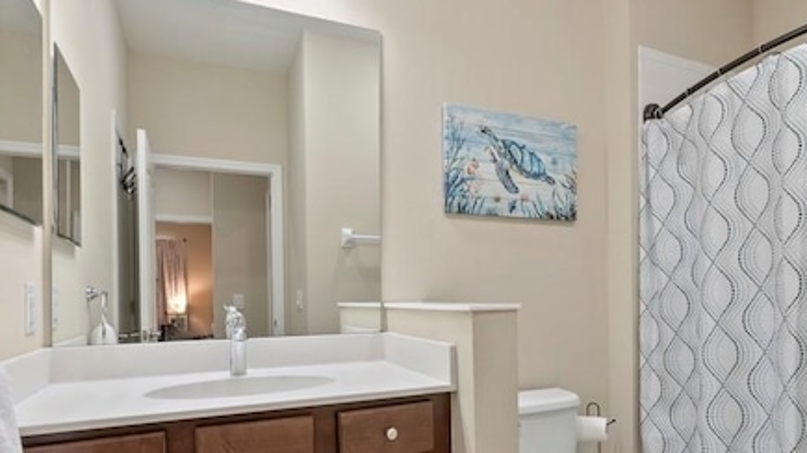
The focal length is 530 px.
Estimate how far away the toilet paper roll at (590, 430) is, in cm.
199.3
